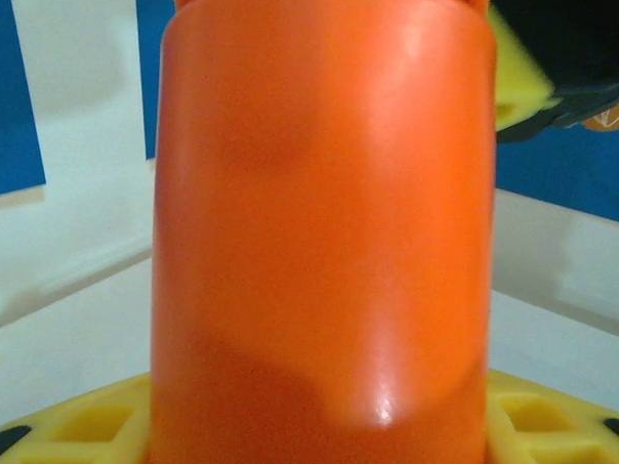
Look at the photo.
Q1. camera to the spot at pixel (x=33, y=181) distance pls
A1. 39.5 cm.

Q2. What depth does the camera see the spot at pixel (x=425, y=256) at?
A2. 4.9 cm.

Q3. From the camera, how far is the spot at pixel (x=3, y=304)?
A3. 40.8 cm.

